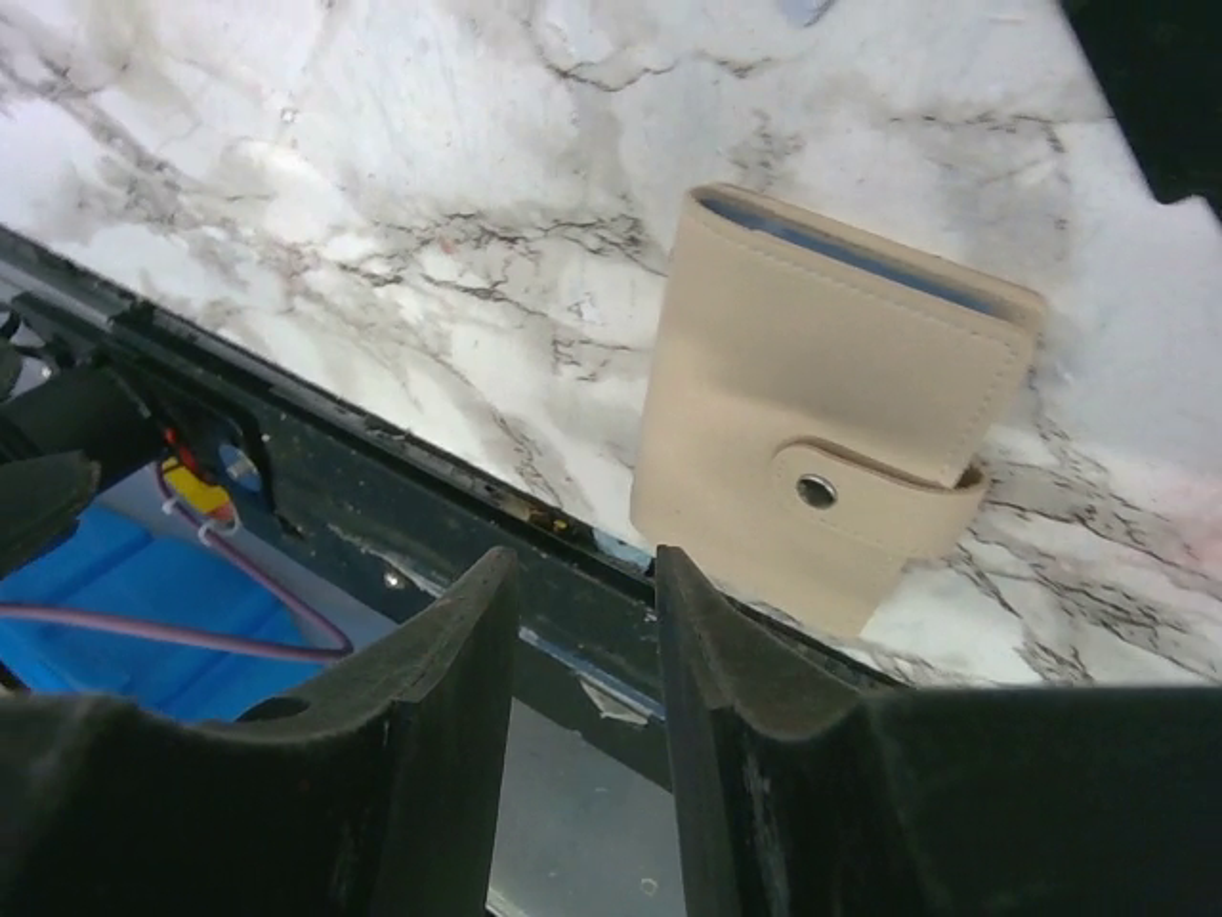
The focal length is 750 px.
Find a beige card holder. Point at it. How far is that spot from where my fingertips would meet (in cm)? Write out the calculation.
Where the fingertips would meet: pixel (585, 562), depth ~ 14.9 cm
Beige card holder: pixel (821, 430), depth ~ 17.5 cm
Forward = object depth - fingertip depth = 17.5 - 14.9 = 2.6 cm
Right of the fingertips ~ 5.4 cm
Down from the fingertips ~ -2.7 cm
Straight-line distance = sqrt(forward**2 + right**2 + down**2) = sqrt(2.6**2 + 5.4**2 + (-2.7)**2) = 6.6 cm
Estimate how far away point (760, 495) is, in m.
0.20
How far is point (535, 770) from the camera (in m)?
0.44
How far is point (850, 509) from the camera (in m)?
0.18
